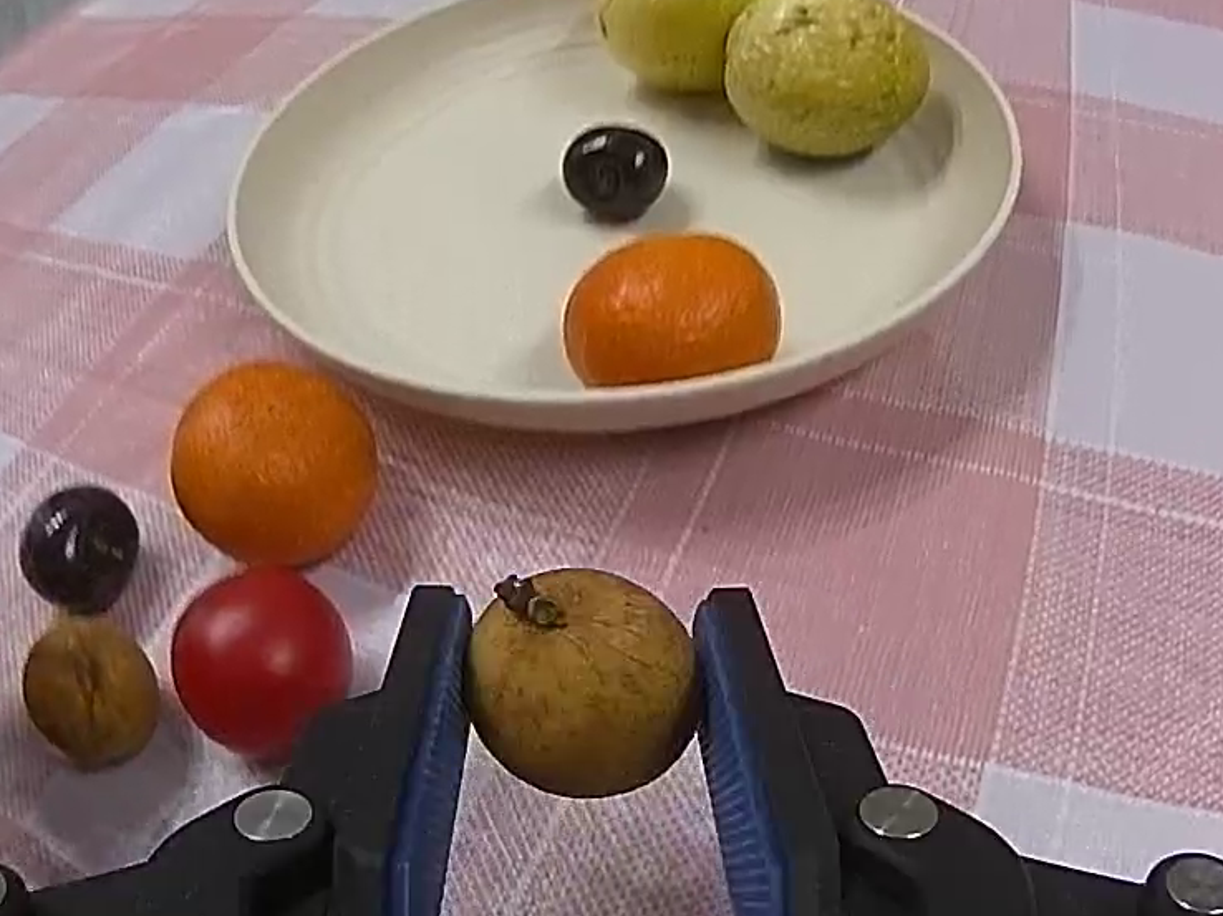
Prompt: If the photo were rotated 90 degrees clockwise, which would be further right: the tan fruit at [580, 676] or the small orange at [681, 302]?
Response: the small orange

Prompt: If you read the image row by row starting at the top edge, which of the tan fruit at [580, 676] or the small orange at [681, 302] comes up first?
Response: the small orange

